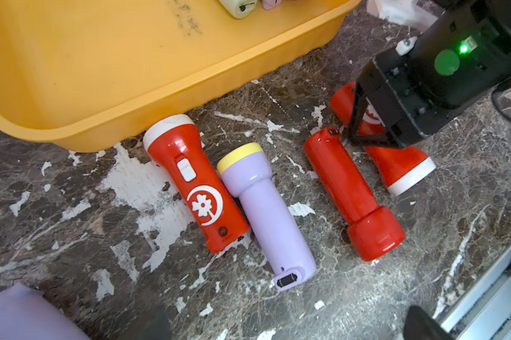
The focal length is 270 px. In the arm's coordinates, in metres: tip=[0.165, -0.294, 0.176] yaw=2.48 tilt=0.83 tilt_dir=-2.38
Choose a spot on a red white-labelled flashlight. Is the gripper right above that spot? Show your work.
Red white-labelled flashlight: pixel (195, 187)
Where the gripper would land: (259, 288)
Error right in the image ≈ -0.058 m
Error up in the image ≈ 0.076 m
Image right, in the arm's axes = (cos(yaw), sin(yaw)) = (cos(2.48), sin(2.48)) = (-0.789, 0.614)
Image up, in the arm's axes = (-sin(yaw), cos(yaw)) = (-0.614, -0.789)
Move = error right × image right + error up × image up = -0.058 × (-0.789, 0.614) + 0.076 × (-0.614, -0.789) = (-0.001, -0.096) m
Target = tip + move = (0.165, -0.294) + (-0.001, -0.096) = (0.164, -0.390) m
Length of the move = √((-0.001)² + (-0.096)²) = 0.096 m
Lined up (within 0.02 m)? 0.096 ≥ 0.02, so no
